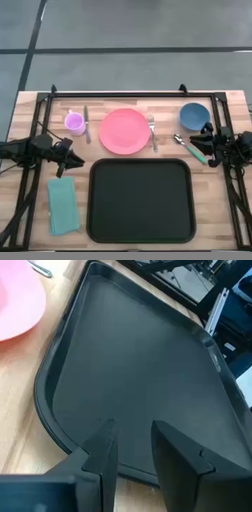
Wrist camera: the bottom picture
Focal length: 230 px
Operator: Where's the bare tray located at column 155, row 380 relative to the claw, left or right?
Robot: right
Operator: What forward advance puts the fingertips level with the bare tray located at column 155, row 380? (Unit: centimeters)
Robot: 16.9 cm
